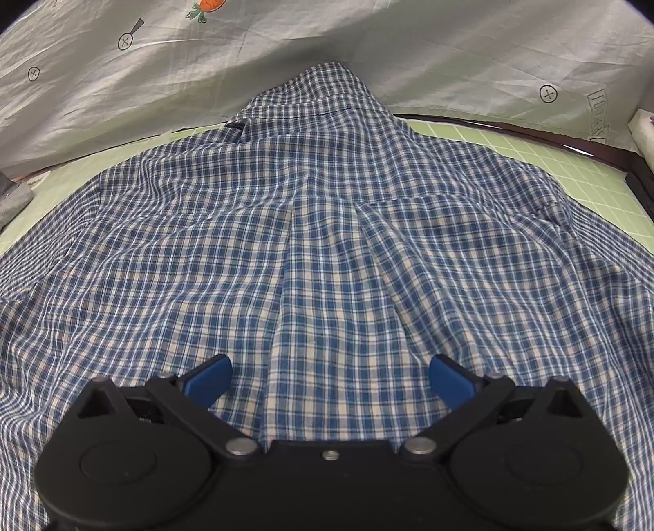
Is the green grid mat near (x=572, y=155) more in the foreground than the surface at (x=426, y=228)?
nope
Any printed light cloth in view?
yep
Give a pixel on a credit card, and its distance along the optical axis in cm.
I can't see the credit card here.
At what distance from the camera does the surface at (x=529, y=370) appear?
13.8 centimetres
